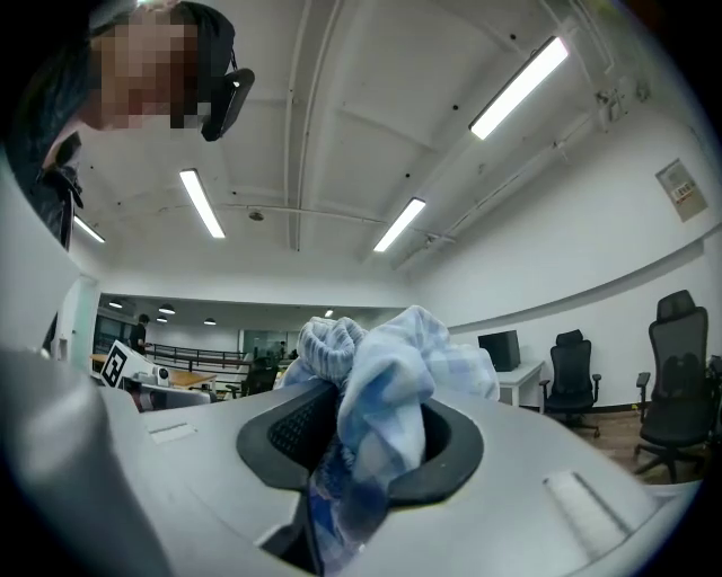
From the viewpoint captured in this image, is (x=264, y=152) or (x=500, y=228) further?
(x=500, y=228)

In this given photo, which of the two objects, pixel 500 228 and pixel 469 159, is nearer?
pixel 469 159

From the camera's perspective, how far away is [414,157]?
5.915 ft

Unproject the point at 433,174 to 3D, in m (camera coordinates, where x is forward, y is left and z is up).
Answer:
(1.744, -0.887, 1.470)

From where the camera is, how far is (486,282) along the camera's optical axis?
7.783 ft

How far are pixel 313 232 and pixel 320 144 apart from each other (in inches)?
71.06

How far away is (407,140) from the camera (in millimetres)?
1588

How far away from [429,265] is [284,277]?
3152mm

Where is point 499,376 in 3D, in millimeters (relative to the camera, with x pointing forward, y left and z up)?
(1497, -1555, -943)

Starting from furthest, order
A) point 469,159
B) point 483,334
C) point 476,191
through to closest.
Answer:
1. point 483,334
2. point 476,191
3. point 469,159

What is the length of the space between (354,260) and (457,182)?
266.2 cm

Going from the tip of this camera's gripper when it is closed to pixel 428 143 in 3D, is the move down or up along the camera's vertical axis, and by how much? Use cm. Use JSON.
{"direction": "up", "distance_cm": 179.7}

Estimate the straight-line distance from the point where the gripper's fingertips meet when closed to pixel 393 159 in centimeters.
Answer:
254.1

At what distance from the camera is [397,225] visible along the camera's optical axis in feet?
7.376

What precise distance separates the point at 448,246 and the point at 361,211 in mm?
1854

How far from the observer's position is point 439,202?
237.9 centimetres

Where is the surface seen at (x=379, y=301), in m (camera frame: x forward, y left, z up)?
(3.926, -0.422, -0.183)

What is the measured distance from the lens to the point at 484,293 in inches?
94.98

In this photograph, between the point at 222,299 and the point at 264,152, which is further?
the point at 222,299

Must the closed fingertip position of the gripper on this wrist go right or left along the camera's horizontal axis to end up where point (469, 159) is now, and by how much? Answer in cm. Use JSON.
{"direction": "right", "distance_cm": 139.1}

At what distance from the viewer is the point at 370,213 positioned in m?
2.820

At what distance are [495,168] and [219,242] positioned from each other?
5.096 metres

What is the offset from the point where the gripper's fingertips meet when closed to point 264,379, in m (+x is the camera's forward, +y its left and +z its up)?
(1.798, 1.253, -1.062)

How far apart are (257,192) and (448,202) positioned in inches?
120.49

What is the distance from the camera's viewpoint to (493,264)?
7.380 feet

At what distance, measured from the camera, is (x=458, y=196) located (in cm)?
222.8

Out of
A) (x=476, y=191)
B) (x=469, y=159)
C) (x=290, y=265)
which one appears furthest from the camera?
(x=290, y=265)
